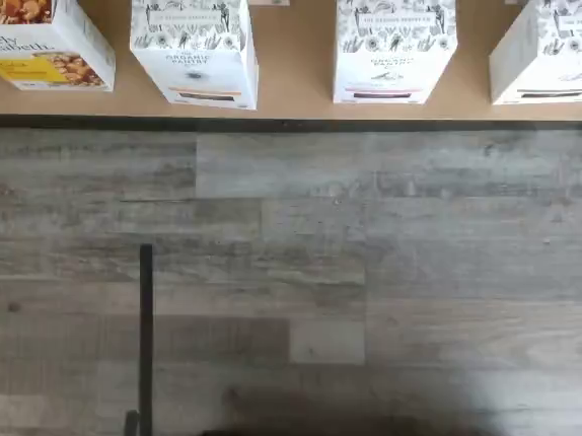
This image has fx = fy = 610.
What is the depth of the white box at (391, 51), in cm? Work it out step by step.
Physical size ~ 12.2 cm
Opposite edges: (335, 51), (454, 51)
Apparent size = 454 - 335 = 119 px
Depth = focal length * physical size / apparent size = 610 * 12.2 / 119 = 62.5 cm
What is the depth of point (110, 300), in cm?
89.1
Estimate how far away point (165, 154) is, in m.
0.901
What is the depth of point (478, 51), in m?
0.798
